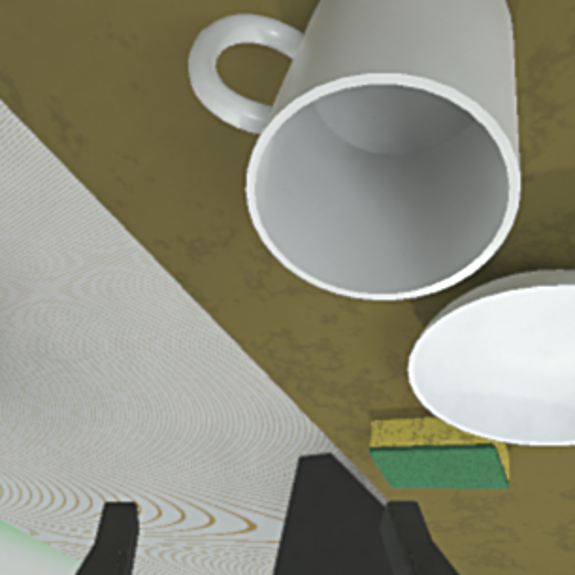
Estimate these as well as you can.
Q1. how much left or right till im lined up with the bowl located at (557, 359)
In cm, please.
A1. Right by 20.7 cm

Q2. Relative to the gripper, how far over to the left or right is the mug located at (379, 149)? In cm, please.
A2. Right by 6.9 cm

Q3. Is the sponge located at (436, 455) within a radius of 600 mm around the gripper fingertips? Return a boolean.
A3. True

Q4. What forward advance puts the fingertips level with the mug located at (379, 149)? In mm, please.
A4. Roughly 190 mm

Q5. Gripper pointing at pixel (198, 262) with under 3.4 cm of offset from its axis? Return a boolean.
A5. False

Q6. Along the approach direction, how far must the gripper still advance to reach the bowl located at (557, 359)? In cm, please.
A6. Roughly 20.1 cm

